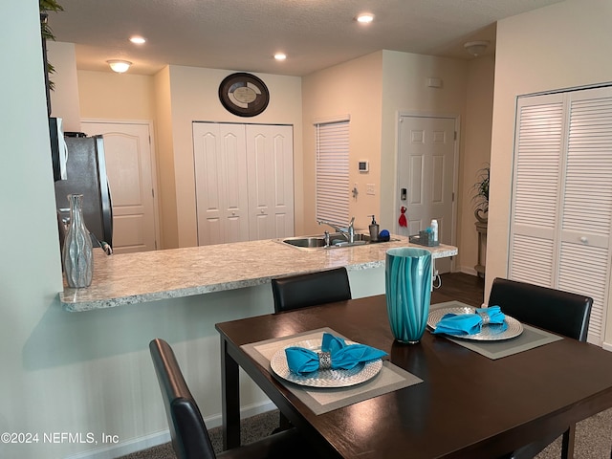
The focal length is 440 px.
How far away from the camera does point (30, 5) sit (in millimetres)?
1720

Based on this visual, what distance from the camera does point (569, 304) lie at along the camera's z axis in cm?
175

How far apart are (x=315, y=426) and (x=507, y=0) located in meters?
3.36

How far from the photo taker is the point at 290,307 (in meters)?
1.99

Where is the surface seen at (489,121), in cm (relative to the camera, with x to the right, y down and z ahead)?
(209, -123, 505)

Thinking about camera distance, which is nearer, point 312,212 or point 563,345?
point 563,345

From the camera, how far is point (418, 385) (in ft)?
4.08

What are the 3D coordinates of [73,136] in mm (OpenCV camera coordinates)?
(-2021, -809, 3840)

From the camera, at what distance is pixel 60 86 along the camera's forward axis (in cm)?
408

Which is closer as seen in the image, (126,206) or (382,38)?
(382,38)

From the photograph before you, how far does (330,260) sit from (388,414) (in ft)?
4.89

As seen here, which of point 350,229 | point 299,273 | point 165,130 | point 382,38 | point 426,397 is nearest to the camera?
point 426,397

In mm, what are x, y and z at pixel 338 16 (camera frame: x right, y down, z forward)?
(256, -1703, 3541)

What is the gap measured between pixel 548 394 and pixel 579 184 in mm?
2582

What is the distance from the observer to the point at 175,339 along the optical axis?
2.26 m

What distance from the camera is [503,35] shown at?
12.0ft

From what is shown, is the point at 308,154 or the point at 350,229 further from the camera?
the point at 308,154

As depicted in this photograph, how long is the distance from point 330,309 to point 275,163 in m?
4.36

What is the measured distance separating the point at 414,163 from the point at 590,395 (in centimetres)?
402

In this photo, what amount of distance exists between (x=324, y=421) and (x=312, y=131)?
518cm

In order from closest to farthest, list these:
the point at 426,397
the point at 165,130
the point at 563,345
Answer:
the point at 426,397, the point at 563,345, the point at 165,130

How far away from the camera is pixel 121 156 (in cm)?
572

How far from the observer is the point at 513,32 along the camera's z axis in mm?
3602
